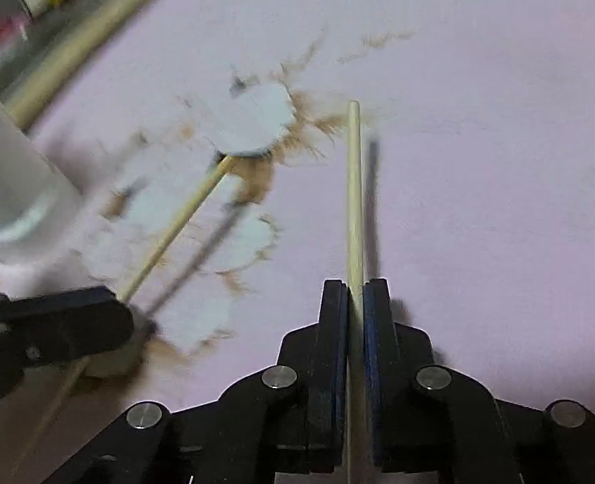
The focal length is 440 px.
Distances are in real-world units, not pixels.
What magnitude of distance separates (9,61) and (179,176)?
2.291 ft

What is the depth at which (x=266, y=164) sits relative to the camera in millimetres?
188

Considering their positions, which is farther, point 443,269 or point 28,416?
point 28,416

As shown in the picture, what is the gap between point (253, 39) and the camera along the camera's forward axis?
25.3 centimetres

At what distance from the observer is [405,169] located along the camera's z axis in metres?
0.159

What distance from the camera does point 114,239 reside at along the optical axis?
19.3cm

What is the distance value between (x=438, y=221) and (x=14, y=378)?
0.151m

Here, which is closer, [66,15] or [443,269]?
[443,269]

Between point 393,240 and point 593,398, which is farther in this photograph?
point 393,240

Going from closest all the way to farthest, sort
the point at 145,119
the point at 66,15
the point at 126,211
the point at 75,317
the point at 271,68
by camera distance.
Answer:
1. the point at 75,317
2. the point at 126,211
3. the point at 271,68
4. the point at 145,119
5. the point at 66,15

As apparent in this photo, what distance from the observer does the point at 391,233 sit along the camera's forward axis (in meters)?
0.146

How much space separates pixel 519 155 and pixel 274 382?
0.390ft

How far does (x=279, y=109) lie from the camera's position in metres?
0.205

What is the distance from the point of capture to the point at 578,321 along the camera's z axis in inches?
4.13

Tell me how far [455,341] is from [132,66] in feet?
0.996

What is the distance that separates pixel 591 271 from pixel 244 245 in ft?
0.406

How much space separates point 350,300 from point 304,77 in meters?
0.132

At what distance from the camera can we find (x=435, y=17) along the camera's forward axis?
206 mm

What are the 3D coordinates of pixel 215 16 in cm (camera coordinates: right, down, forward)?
(-6.7, -16.9, 29.7)

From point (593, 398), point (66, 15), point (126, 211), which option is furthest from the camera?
point (66, 15)

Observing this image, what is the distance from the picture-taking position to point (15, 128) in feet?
0.622

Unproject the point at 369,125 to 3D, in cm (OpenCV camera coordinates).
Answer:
(3.0, -4.9, 17.8)

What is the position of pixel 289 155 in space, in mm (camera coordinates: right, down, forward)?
(-4, -37, 186)
